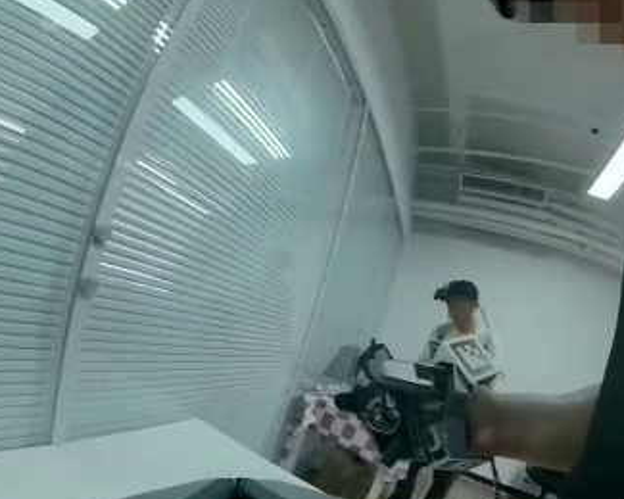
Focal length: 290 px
How far away does the surface at (229, 83) sit from the point where this was shot, in cm? Round it. Number only. Answer: 83
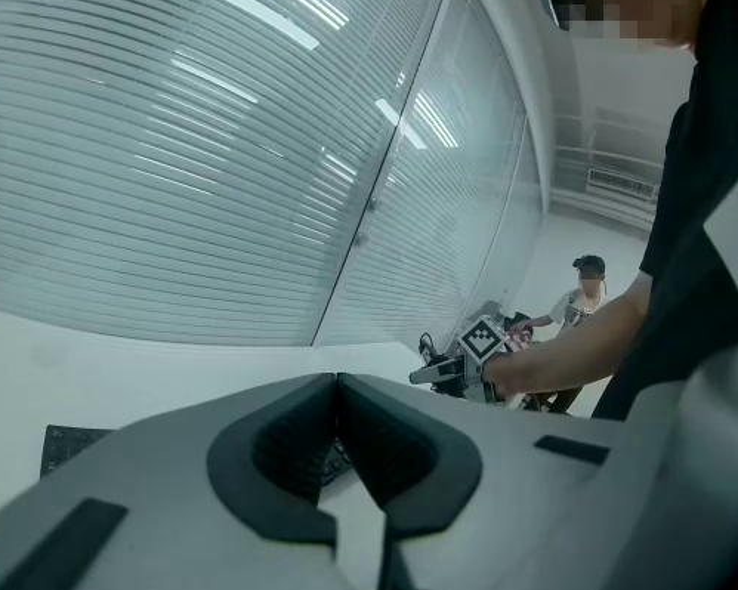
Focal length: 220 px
How far away does the surface at (453, 272) sit from the point where this was shot, in cm? Round it. Number only. Answer: 122
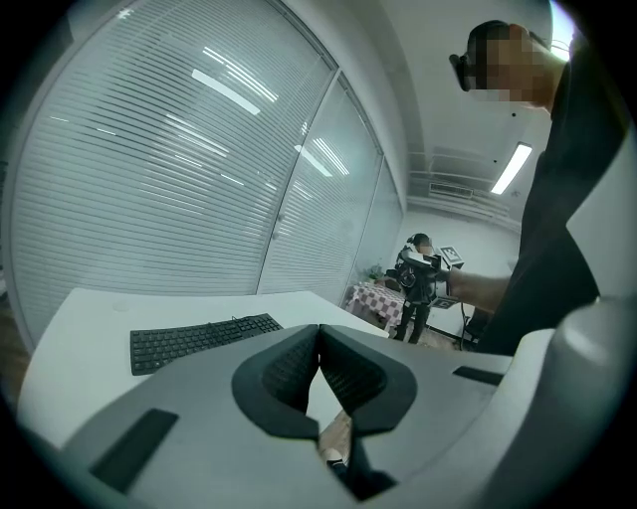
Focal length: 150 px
How far away does the surface at (404, 127) sit from the point where this was shot, in cm? Round it. Number only. Answer: 210
